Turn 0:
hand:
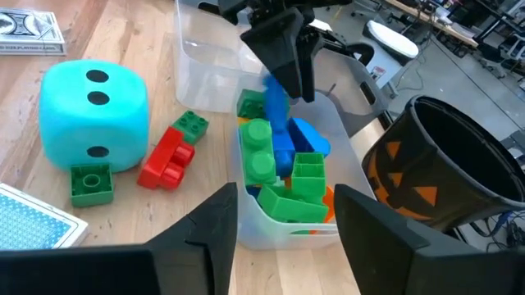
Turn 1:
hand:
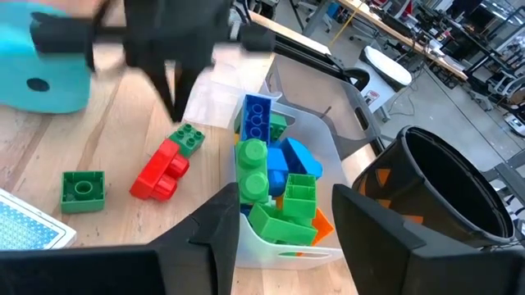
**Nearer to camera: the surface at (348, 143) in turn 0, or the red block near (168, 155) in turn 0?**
The red block near (168, 155) in turn 0

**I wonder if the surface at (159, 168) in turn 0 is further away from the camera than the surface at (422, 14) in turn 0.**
No

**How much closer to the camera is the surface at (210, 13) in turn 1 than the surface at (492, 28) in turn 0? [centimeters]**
421.3 centimeters

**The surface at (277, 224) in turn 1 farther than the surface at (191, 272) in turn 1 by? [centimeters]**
About 18.3 centimeters

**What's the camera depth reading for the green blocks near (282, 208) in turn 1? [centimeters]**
About 25.4 centimeters

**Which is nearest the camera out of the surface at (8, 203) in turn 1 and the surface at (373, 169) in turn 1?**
The surface at (8, 203) in turn 1

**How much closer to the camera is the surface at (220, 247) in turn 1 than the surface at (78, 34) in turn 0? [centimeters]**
29.6 centimeters

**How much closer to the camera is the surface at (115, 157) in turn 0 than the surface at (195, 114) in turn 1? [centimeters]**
12.2 centimeters

